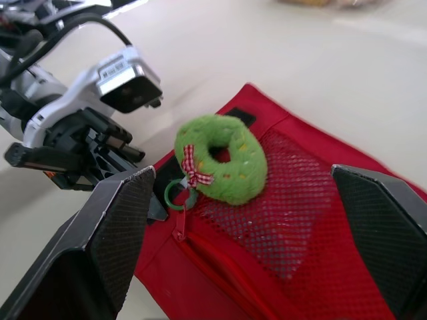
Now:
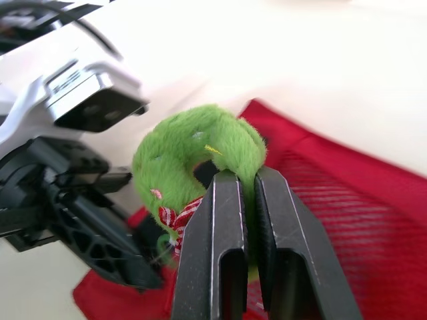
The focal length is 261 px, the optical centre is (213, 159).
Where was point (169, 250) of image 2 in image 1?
[173, 198]
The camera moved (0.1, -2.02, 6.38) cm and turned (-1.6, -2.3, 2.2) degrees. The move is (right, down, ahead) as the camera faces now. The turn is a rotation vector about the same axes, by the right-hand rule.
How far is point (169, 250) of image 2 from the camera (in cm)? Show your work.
Match in image 1: (173, 198)
Lens distortion: small
Corrected for the turn = (173, 198) rotated by (1.6, 2.3, -2.2) degrees = (185, 192)
Shift in y = 192 − 250 = -58 px
Pixels from centre = 192 − 159 = 33 px
Depth = (focal length × move down − pixels from centre × move ahead) ÷ shift = (261 × (-2.02) − 33 × 6.38) ÷ (-58) = (-527.22 − 210.54) ÷ (-58) = -737.76 ÷ (-58) = 12.7 cm
